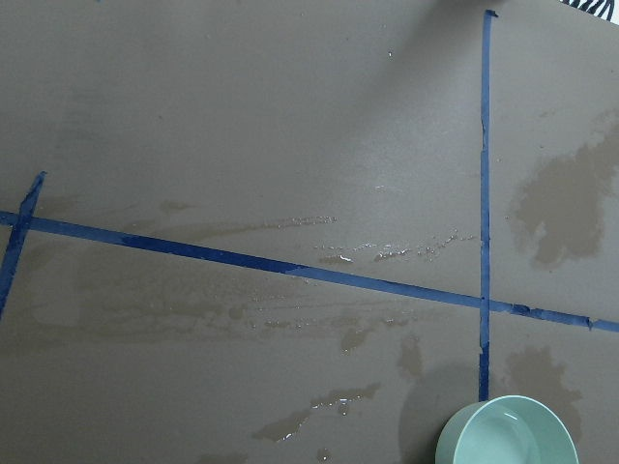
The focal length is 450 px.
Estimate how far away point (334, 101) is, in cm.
43.1
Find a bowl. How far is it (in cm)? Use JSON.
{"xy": [508, 437], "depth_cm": 39.6}
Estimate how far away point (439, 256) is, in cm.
42.5
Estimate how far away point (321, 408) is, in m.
0.361
